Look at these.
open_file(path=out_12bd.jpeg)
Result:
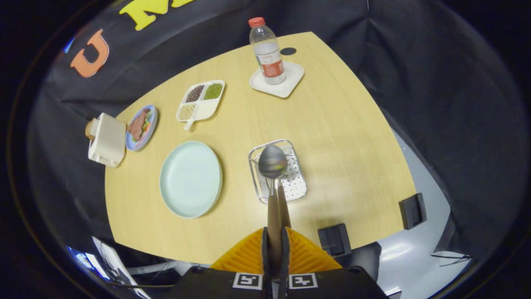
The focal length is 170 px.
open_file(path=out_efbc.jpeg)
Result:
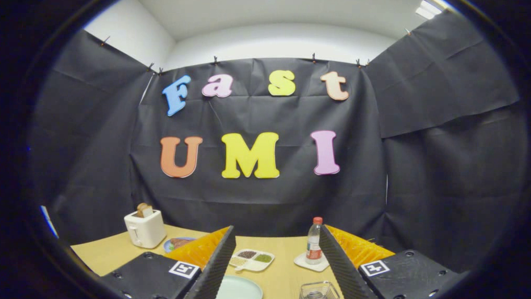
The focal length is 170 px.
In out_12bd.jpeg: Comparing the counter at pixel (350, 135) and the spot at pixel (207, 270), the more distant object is the counter at pixel (350, 135).
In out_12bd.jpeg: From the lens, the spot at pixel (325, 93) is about 38.7 centimeters away.
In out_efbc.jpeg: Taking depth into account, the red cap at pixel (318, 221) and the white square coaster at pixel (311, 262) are 20.2 centimeters apart.
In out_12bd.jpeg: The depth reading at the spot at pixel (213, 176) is 37.1 centimeters.
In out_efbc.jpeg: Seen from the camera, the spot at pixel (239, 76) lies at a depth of 117.3 centimeters.
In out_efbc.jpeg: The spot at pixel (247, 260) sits 51.0 centimeters from the camera.
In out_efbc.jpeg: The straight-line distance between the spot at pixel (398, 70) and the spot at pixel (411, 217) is 102.7 centimeters.
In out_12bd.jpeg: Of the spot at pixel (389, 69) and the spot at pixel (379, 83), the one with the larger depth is the spot at pixel (379, 83).
